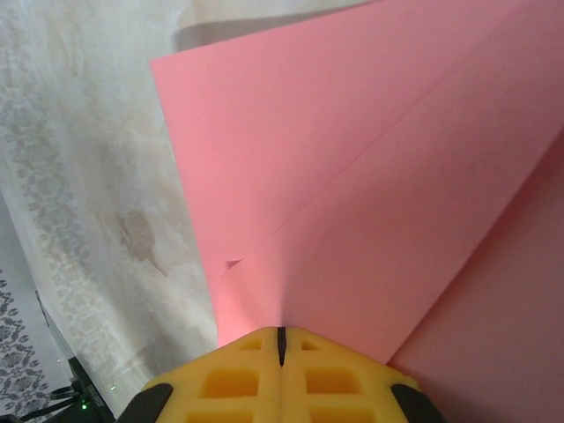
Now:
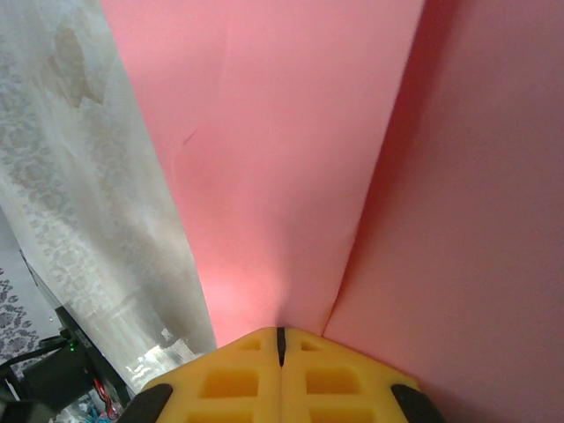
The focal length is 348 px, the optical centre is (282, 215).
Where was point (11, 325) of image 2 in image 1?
[19, 365]
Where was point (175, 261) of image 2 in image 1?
hidden
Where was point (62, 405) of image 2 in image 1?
out of view
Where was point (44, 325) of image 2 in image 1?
[51, 366]
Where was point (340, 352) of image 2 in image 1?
on the gripper
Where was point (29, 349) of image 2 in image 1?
[34, 388]
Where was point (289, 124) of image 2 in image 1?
hidden
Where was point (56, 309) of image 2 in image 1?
[69, 360]
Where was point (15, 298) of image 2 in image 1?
[26, 338]
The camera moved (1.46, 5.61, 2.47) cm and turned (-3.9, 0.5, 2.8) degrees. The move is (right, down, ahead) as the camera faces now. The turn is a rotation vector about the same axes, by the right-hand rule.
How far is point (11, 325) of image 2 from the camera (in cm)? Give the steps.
In image 1: (19, 365)
Lens distortion: small
With the camera's turn undone = (19, 365) rotated by (3.9, -0.5, -2.8) degrees = (28, 351)
Shift in y = 351 − 325 = 26 px
Pixels from centre = 351 − 215 = 136 px
Depth = (focal length × move down − pixels from centre × move ahead) / shift = (348 × 5.61 − 136 × 2.47) / 26 = (1952.28 − 335.92) / 26 = 1616.36 / 26 = 62.2 cm
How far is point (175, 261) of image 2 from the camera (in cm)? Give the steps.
In image 1: hidden, so can't triangulate
Depth ≈ 13.0 cm
